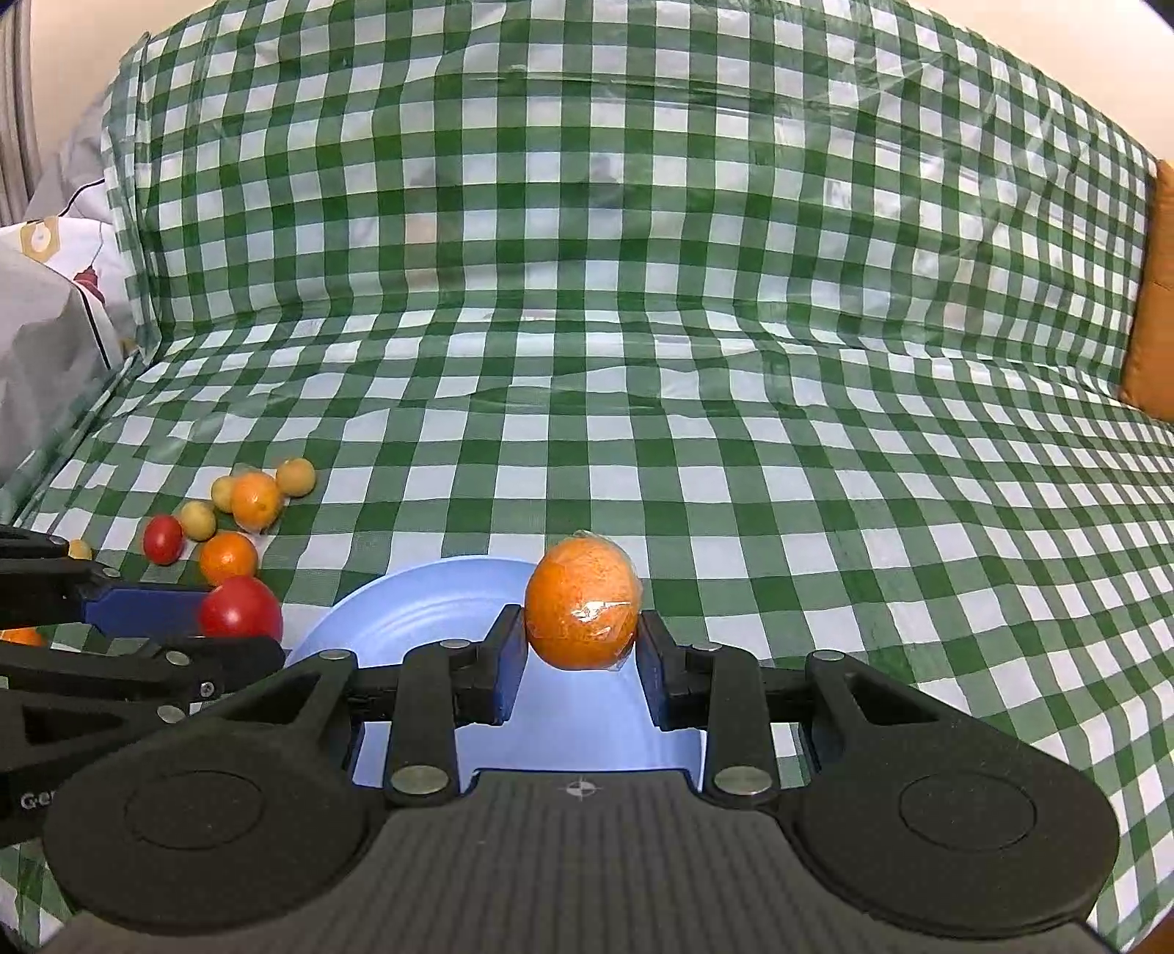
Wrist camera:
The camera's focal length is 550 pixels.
Before I do anything, I need to know how wide the wrapped orange is. I need it in centimeters. Answer in a sentence. To grasp the wrapped orange, the gripper must open about 3.0 cm.
Can you see whether the wrapped orange or the checked cloth is farther from the camera? Answer in a sentence. Of the wrapped orange and the checked cloth, the more distant from the viewpoint is the checked cloth.
Between the wrapped orange at (582, 613) and the checked cloth at (734, 412), what's the distance, in centimeters? Answer in a sentence. Going straight from the wrapped orange to the checked cloth covers 32.8 cm.
